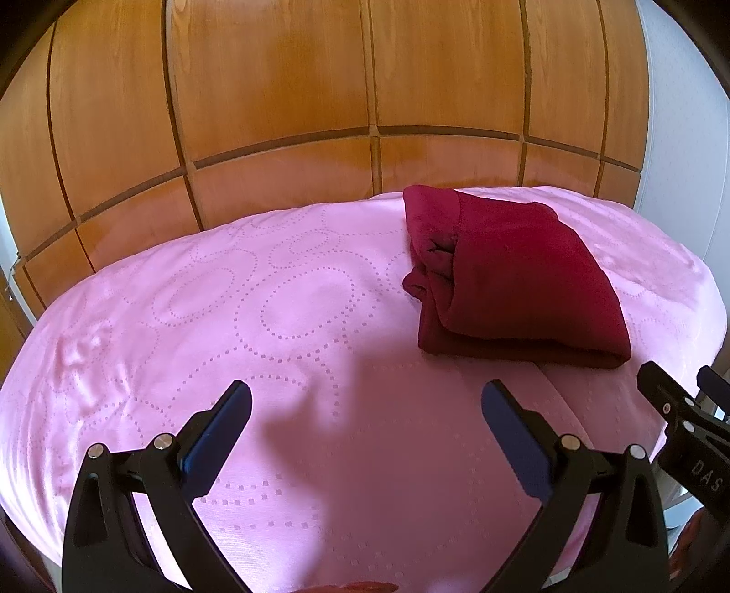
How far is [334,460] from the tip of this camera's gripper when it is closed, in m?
0.076

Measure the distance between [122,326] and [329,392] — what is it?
0.326 meters

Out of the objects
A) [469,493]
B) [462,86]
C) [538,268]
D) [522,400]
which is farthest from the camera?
[462,86]

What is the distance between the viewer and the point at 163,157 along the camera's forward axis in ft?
1.342

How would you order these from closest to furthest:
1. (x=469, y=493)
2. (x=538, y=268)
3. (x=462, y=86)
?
(x=469, y=493)
(x=538, y=268)
(x=462, y=86)

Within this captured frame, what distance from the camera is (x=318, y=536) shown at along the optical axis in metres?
0.120

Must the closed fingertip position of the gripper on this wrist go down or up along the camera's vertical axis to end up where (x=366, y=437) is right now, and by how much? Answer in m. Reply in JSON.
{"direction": "down", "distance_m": 0.055}

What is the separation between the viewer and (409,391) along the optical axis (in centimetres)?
20.0

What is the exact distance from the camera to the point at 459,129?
1.651 ft

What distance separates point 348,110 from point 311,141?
9.6 centimetres

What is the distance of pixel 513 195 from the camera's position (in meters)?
0.534

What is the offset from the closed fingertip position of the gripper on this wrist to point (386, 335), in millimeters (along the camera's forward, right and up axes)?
(115, 20, 6)

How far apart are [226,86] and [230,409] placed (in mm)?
559

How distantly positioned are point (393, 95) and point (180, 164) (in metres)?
0.449

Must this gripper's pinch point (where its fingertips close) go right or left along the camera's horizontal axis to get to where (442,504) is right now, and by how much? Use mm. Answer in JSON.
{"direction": "right", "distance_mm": 47}

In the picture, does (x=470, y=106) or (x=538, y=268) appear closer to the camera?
(x=538, y=268)

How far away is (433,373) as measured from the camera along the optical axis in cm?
21.0

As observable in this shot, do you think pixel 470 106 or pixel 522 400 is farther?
pixel 470 106

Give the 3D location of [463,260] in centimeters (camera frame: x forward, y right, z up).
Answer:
(20.9, 7.8, 3.3)

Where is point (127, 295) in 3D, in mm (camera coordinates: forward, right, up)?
(340, -389, 12)

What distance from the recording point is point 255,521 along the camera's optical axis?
0.409 feet

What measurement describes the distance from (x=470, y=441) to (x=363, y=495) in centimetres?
7.8

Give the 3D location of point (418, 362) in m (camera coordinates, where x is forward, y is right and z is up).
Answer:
(0.220, 0.044, -0.048)

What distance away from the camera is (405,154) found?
529 mm

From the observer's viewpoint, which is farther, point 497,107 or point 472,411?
point 497,107

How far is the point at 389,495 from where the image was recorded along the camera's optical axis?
140mm

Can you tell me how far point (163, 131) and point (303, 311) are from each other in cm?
49.8
